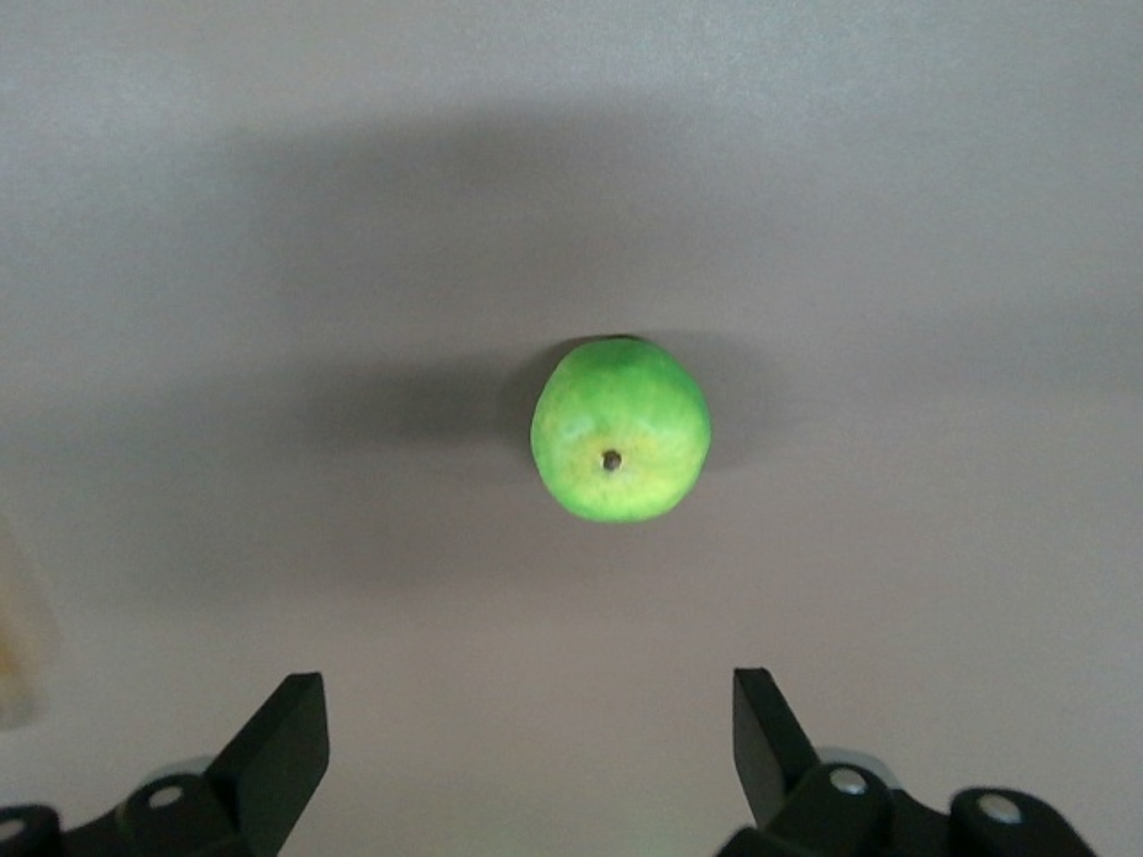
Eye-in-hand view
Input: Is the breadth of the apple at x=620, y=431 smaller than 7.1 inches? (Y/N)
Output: Y.
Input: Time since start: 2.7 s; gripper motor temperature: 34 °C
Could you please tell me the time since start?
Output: It is 2.7 s.
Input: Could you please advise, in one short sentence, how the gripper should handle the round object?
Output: Please centre it between the two jaws and close them gently so it doesn't roll away or get bruised.
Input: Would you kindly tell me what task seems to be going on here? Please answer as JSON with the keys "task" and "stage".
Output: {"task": "picking up a round green fruit with a gripper", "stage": "approaching, not yet grasped"}
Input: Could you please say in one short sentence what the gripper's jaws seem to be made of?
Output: They seem to be made of black plastic or dark-coated metal.
